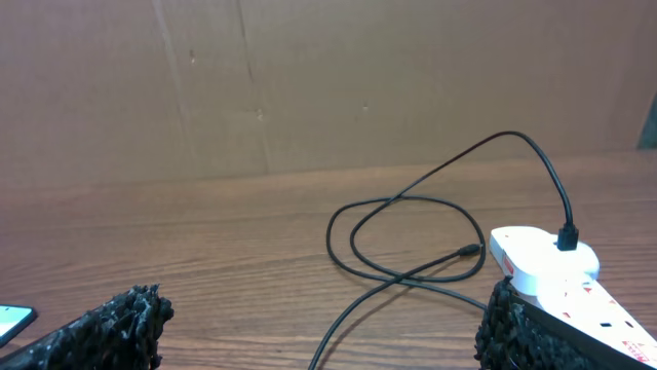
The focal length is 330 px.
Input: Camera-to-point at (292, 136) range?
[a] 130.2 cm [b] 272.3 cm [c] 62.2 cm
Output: [c]
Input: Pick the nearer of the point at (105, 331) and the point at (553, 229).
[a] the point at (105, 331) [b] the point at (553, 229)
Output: [a]
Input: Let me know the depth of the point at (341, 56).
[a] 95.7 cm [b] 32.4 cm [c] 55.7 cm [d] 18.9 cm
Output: [c]
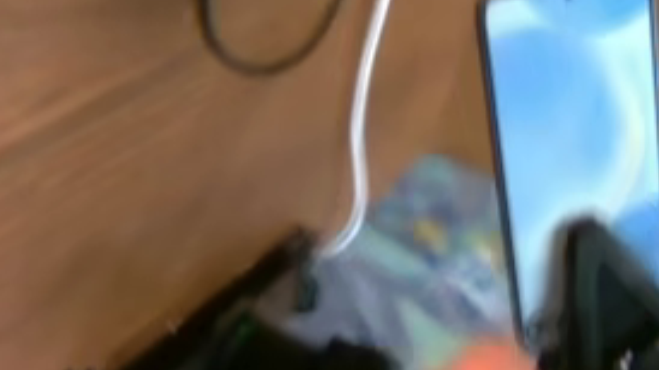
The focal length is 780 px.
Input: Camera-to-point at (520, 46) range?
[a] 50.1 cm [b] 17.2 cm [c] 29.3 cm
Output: [c]
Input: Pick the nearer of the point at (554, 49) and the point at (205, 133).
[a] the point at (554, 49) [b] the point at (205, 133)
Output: [a]
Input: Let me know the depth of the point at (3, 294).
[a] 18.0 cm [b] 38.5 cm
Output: [b]
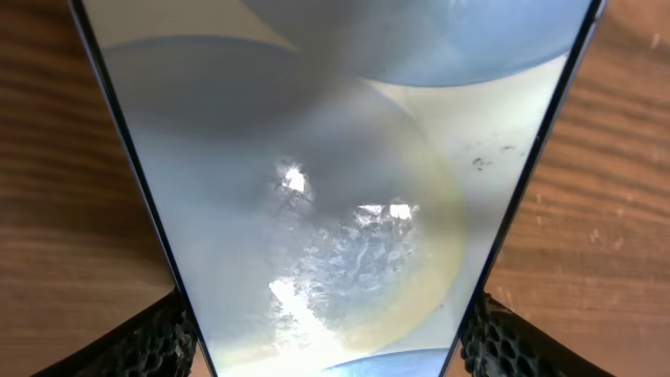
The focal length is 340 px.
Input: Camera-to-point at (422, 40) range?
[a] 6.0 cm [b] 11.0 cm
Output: [a]
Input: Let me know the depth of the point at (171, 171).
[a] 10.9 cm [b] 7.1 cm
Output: [b]
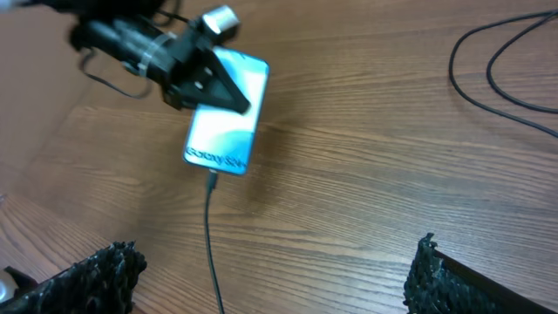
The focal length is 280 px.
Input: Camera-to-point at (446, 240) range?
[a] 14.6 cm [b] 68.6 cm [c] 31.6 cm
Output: [c]
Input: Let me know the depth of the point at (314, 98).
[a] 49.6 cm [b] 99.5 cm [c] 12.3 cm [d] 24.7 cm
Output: [a]
